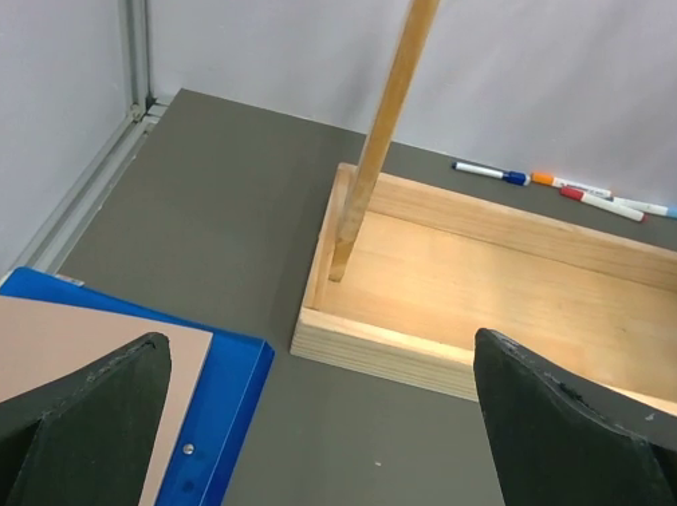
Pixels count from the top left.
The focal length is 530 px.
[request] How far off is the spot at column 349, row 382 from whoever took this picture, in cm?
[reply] Approx. 46.4 centimeters
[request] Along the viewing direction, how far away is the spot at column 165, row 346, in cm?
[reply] Approx. 14.2 centimeters
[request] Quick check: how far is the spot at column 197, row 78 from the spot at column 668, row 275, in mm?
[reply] Approx. 651 millimeters
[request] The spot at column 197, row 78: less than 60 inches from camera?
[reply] Yes
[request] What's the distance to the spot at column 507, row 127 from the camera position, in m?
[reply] Approx. 0.725 meters
